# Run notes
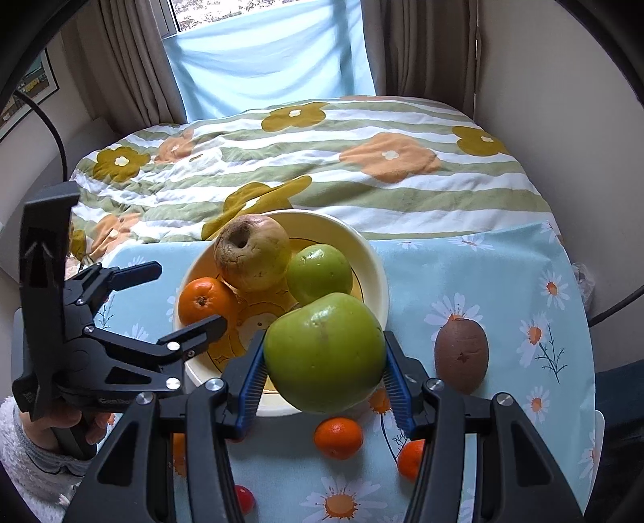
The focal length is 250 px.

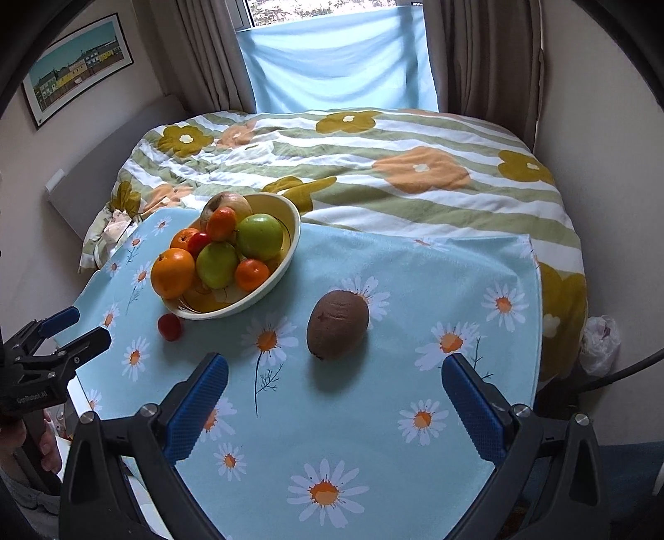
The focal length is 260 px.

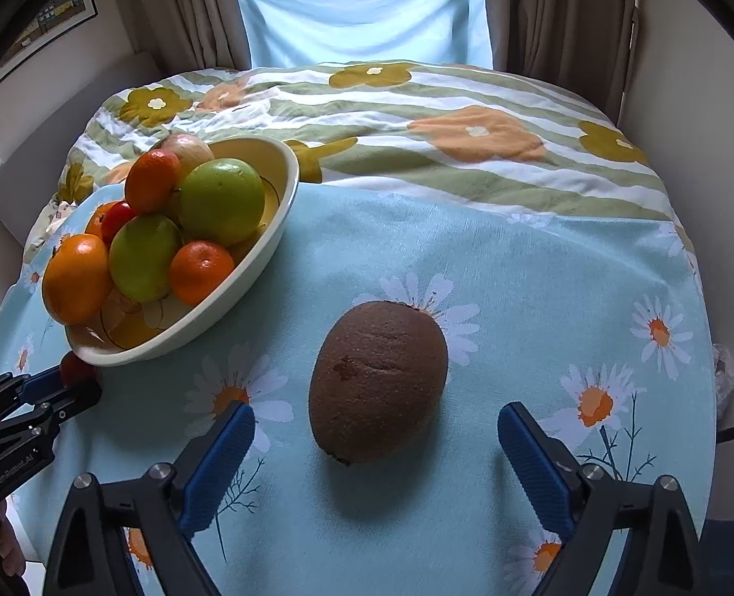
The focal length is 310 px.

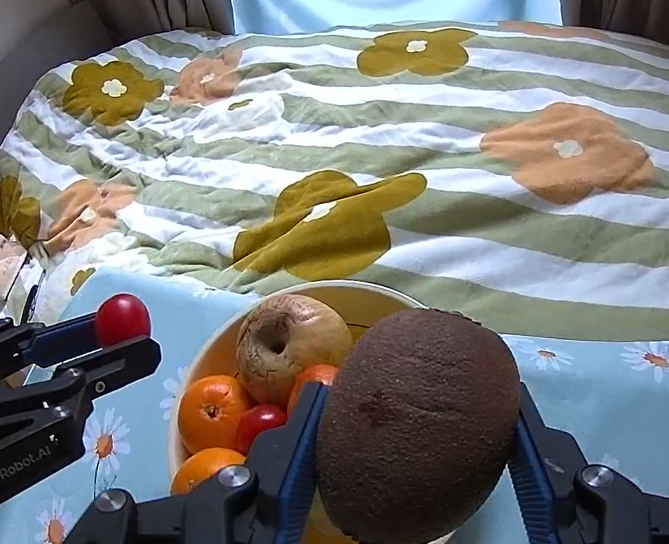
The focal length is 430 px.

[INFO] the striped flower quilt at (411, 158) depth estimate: 68.7 centimeters
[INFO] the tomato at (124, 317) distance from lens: 19.0 centimeters
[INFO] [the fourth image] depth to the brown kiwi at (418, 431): 8.7 centimeters
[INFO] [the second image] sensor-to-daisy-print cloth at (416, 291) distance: 24.6 centimeters
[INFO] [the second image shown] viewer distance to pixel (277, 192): 69.6 centimeters
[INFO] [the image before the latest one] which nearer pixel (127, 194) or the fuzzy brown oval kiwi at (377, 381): the fuzzy brown oval kiwi at (377, 381)
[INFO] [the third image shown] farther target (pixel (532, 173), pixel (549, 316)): pixel (532, 173)
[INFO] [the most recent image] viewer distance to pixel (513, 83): 74.8 centimeters
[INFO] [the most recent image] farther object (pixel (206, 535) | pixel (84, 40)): pixel (84, 40)
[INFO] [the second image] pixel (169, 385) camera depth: 22.9 centimeters
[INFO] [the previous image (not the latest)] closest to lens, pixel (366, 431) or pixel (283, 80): pixel (366, 431)
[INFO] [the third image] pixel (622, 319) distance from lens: 13.2 centimeters
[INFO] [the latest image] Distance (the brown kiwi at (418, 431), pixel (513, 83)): 84.7 centimeters
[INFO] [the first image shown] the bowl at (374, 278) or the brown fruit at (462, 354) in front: the brown fruit
